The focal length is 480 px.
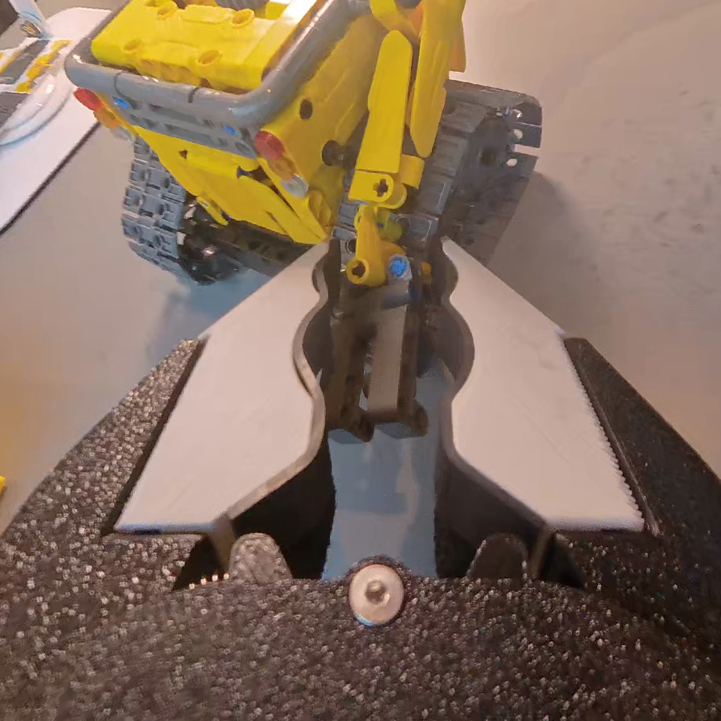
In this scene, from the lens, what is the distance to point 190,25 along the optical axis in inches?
4.98

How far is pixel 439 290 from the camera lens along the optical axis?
0.123 meters

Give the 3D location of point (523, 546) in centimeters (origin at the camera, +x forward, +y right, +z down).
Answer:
(6.4, 2.1, 2.3)

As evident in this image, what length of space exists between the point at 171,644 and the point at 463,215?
167 millimetres

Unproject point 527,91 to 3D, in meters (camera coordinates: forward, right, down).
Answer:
(0.227, 0.089, -0.144)

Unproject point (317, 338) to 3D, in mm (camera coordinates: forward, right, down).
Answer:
(103, -9, -6)

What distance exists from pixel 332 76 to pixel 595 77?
17.3 cm

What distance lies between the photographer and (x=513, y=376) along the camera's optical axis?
0.086 m

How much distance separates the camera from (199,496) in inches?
2.80

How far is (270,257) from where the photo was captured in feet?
0.639

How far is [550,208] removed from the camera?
20.2 cm

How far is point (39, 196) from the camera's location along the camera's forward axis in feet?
1.045

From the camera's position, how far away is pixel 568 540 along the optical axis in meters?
0.064

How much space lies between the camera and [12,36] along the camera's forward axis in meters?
0.423
